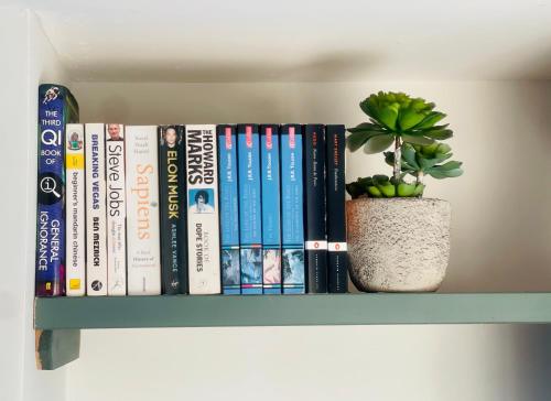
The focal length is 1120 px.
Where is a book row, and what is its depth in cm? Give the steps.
Position in the image: (187, 206)
Endpoints: (38, 199), (344, 215)
Apparent size = sqrt((344 - 38)^2 + (215 - 199)^2) = 306 px
Real size: about 35.9 cm
Depth = focal length * real size / apparent size = 1120 * 35.9 / 306 = 131.4 cm
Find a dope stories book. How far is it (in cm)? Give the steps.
Position in the image: (203, 208)
Endpoints: (201, 125), (205, 292)
Apparent size = sqrt((205 - 201)^2 + (292 - 125)^2) = 167 px
Real size: about 19.6 cm
Depth = focal length * real size / apparent size = 1120 * 19.6 / 167 = 131.4 cm
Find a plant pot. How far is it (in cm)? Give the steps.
Position in the image: (398, 244)
Endpoints: (348, 244), (449, 242)
Apparent size = sqrt((449 - 348)^2 + (244 - 242)^2) = 101 px
Real size: about 11.9 cm
Depth = focal length * real size / apparent size = 1120 * 11.9 / 101 = 132.0 cm
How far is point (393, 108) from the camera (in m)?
1.332
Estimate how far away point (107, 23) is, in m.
1.318
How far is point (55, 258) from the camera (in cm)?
128.9
